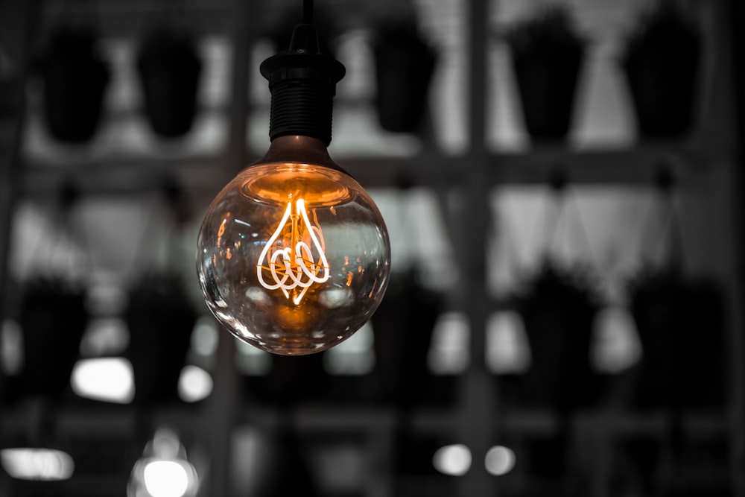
The black bulb socket — depth in metres? Round it. Just the number.
=> 0.88
Estimate the camera's range to the glass globe. Give it in metres. Round it. Just the number.
=> 0.86
Looking at this photo, what's the depth of the bulb filament coil in metres? Round it. Just the number.
=> 0.86
Estimate the distance from the camera to the point at column 246, row 290. Give it in metres. Round it. Just the number.
=> 0.86
Along the viewing direction, how far away is the point at column 318, row 265 in metres? Round it. Just the number.
=> 0.86
What's the camera's distance to the point at column 278, row 244 in metres? Round it. Just the number.
=> 0.86
Range to the point at column 335, row 239 in metres? Round it. Just the number.
=> 0.86
